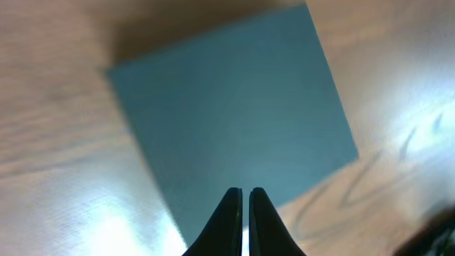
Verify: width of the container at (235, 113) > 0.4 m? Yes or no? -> No
